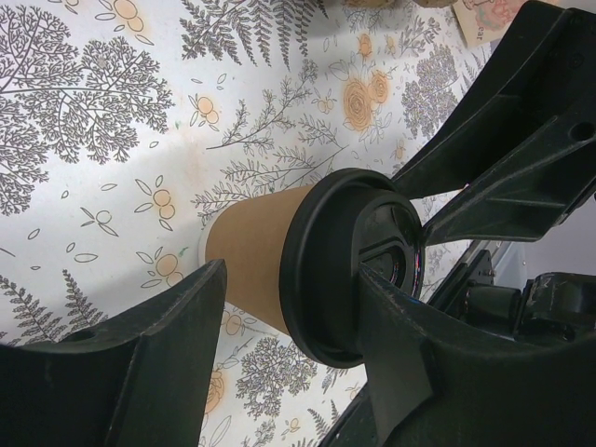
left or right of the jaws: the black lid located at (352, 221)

Right

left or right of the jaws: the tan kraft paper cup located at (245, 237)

Left

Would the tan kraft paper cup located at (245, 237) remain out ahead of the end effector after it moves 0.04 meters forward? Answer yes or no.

No

